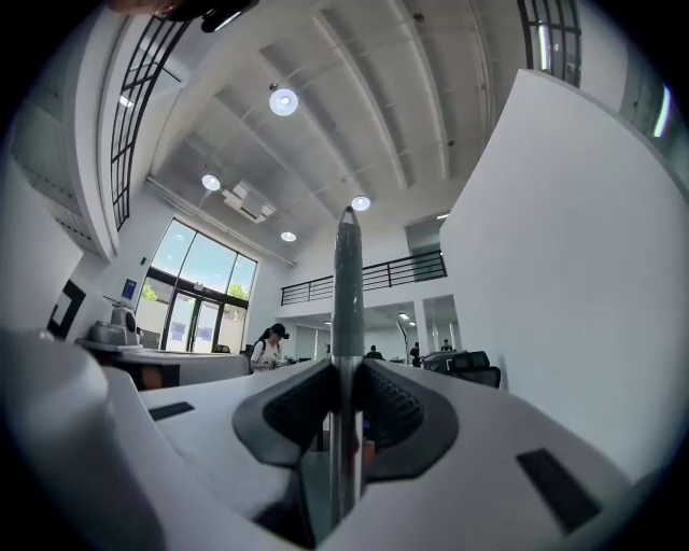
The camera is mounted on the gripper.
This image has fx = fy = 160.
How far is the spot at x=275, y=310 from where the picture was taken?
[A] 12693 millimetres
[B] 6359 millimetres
[B]

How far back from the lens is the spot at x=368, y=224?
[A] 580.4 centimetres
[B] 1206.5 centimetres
[A]

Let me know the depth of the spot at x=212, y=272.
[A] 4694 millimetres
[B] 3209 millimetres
[A]

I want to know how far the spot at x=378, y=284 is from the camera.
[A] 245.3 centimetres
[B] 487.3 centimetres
[B]

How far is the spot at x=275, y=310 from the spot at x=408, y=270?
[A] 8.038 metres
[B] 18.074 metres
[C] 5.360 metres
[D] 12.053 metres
[C]

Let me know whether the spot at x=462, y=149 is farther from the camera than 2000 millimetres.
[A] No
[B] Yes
[B]

